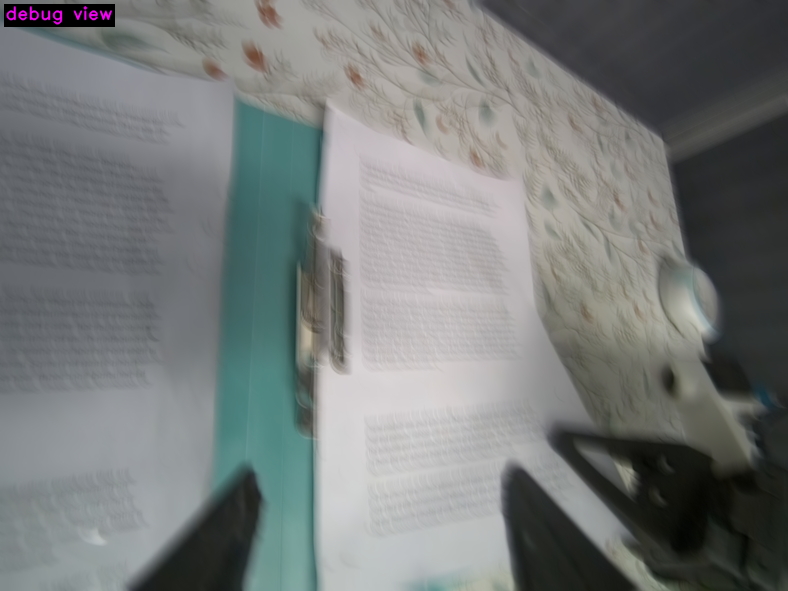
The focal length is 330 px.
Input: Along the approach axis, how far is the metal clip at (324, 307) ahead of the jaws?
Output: 13.1 cm
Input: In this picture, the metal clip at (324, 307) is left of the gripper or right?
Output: left
